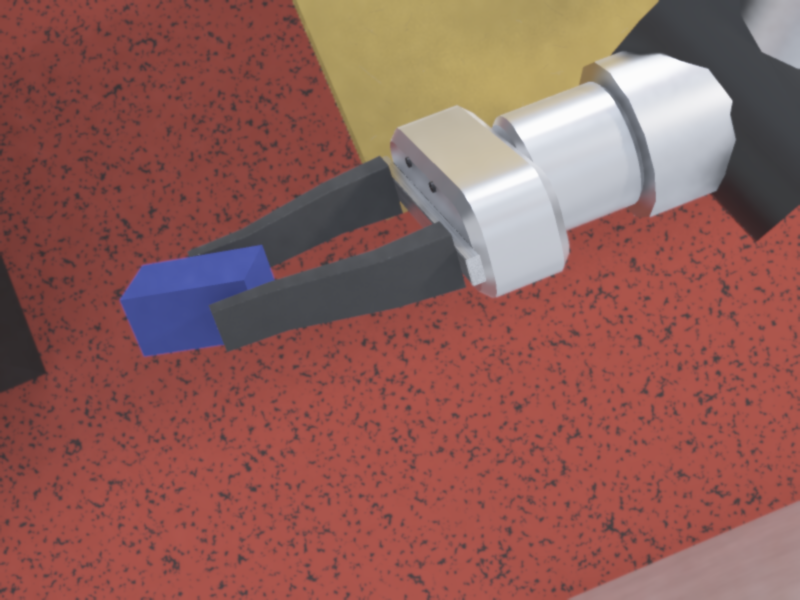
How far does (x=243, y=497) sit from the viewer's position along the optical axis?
1481 mm

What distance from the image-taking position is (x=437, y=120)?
1.950 ft

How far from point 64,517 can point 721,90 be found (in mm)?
1117

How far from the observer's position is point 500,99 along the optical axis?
2.382ft

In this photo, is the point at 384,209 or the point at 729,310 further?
the point at 729,310

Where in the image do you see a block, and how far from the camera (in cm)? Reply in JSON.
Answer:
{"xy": [187, 296], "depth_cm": 54.0}

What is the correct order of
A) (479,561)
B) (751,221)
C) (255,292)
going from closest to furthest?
(255,292)
(751,221)
(479,561)

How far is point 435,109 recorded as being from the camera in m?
0.727

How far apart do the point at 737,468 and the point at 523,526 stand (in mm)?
243

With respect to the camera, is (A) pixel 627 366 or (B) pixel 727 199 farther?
(A) pixel 627 366

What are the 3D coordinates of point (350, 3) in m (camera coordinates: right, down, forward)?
(-0.028, -0.165, 0.738)

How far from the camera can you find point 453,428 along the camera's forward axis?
147.7 cm

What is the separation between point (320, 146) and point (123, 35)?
0.890 feet

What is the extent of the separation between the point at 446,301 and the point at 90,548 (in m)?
0.486

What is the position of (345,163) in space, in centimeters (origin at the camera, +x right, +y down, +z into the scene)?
(-6.3, -15.7, 152.2)

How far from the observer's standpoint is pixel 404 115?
28.66 inches

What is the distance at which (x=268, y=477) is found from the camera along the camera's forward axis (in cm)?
148.2

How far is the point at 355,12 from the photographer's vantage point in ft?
2.418
